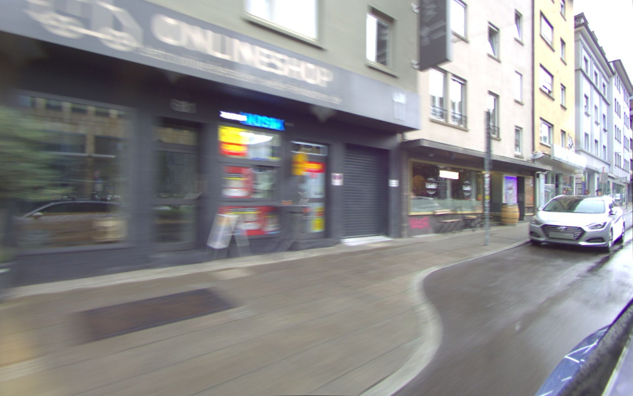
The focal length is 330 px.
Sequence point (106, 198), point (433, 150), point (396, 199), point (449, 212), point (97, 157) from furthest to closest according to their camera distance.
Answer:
point (449, 212) > point (433, 150) > point (396, 199) > point (97, 157) > point (106, 198)

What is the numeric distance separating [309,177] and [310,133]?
1.60 metres

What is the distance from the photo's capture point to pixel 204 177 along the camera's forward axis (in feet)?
21.7

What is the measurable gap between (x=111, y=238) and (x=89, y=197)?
319cm

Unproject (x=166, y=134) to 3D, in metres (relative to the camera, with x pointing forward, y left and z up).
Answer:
(9.20, 4.09, 1.61)

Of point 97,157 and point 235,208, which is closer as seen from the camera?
point 235,208

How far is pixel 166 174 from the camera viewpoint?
9183 millimetres

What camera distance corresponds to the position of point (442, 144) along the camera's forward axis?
406 inches

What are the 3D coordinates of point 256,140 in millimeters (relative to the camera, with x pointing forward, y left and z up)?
(10651, 1802, 1670)

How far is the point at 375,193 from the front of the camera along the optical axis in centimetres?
999

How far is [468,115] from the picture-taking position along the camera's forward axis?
13.1 m

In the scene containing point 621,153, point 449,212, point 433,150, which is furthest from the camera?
point 621,153

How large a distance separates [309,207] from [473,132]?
871 cm

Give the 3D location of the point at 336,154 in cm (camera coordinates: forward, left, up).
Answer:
(865, -64, 101)

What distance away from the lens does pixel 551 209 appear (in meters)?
9.83

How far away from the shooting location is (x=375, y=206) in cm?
996

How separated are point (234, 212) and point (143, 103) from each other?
259 centimetres

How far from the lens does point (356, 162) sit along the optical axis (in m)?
9.48

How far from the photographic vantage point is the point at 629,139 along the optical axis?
4023cm

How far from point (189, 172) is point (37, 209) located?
278cm

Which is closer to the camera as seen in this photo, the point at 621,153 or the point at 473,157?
the point at 473,157

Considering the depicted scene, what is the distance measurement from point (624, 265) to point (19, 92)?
11320 mm

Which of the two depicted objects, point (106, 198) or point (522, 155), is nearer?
point (106, 198)
